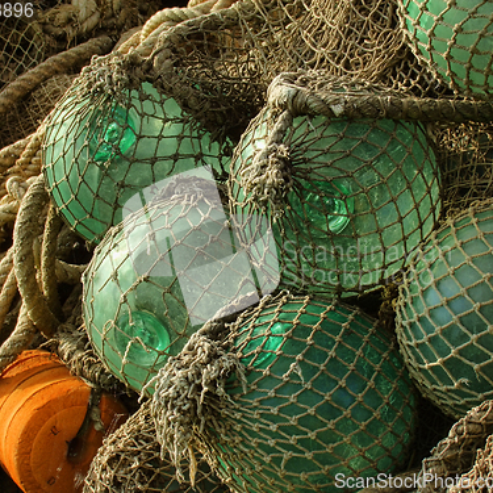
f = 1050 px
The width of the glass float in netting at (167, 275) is 19.4 cm.
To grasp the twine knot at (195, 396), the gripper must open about 7.6 cm.
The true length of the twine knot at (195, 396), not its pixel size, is 14.5 cm.
